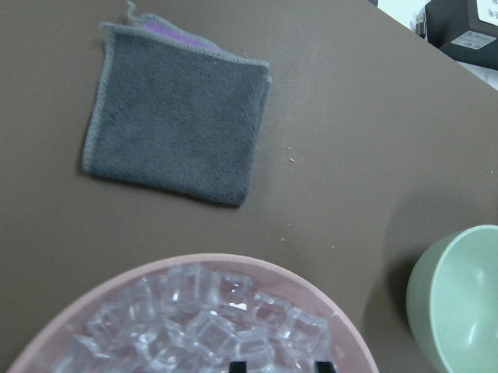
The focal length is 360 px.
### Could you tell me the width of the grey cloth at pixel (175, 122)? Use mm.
122 millimetres

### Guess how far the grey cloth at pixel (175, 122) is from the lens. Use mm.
274 millimetres

